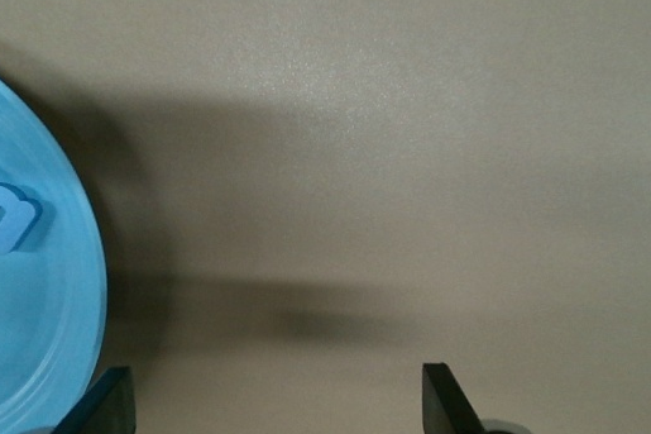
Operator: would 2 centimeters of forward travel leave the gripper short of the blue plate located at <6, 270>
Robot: Yes
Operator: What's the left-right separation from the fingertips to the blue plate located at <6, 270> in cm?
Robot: left by 11.0
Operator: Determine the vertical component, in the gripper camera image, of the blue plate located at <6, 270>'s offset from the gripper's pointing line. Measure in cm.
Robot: up by 2.5
